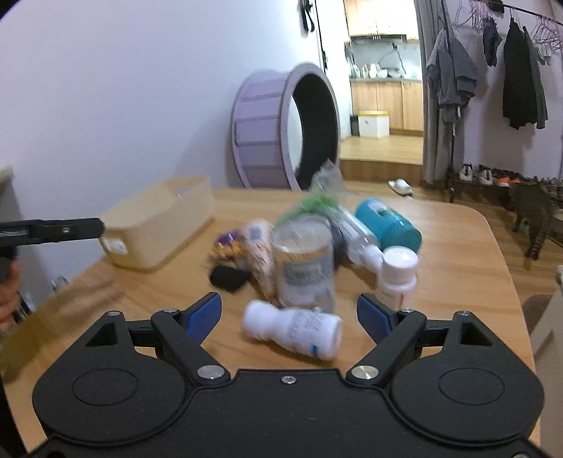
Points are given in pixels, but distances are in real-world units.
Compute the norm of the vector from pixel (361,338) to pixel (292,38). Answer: That's roughly 86.1 inches.
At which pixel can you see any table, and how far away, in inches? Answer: (457,264), 10.1 inches
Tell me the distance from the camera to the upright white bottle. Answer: Around 7.2 inches.
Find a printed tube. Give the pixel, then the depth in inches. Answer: (262,256), 10.4 inches
